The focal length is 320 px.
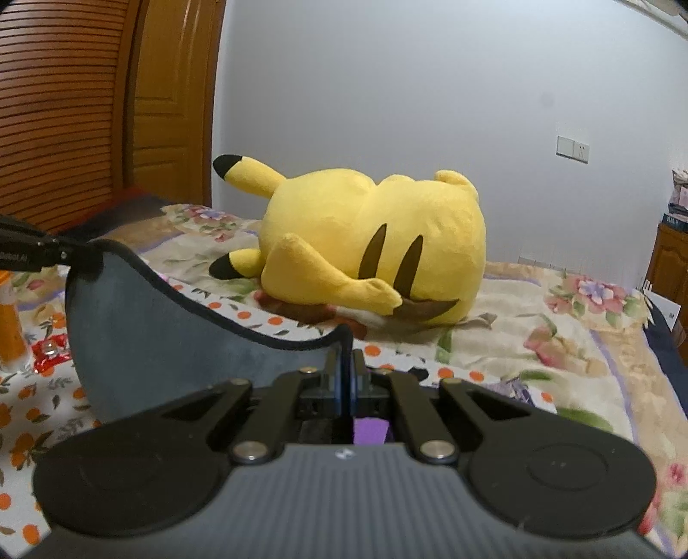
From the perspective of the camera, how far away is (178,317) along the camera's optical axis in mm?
182

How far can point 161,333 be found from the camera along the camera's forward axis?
0.180 metres

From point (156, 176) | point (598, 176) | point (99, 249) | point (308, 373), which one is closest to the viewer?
point (308, 373)

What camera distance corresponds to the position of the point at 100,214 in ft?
2.207

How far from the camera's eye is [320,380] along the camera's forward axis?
9.9cm

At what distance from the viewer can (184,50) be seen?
125.3 centimetres

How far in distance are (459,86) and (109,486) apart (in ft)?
5.216

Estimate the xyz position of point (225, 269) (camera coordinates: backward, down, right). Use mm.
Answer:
(-595, -27, -235)

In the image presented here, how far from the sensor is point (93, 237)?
619 mm

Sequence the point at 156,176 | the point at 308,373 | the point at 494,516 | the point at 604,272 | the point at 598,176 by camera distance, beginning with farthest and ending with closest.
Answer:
the point at 156,176 → the point at 604,272 → the point at 598,176 → the point at 308,373 → the point at 494,516

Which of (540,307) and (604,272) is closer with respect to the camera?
(540,307)

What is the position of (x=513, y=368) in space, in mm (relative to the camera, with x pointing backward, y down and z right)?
(-391, 120, 235)

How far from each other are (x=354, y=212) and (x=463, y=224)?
164 millimetres

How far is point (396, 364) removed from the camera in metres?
0.368

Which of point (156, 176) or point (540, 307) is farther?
point (156, 176)

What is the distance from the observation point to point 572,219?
119.4 centimetres

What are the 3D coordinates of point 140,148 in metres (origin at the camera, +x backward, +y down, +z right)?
(-1.255, -0.674, -1.030)

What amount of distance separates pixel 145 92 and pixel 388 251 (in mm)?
1565

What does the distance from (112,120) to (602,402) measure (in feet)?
4.186

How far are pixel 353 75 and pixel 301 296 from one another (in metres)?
1.376

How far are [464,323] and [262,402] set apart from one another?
0.477m

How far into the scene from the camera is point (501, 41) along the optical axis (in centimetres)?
102.3

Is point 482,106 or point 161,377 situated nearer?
point 161,377
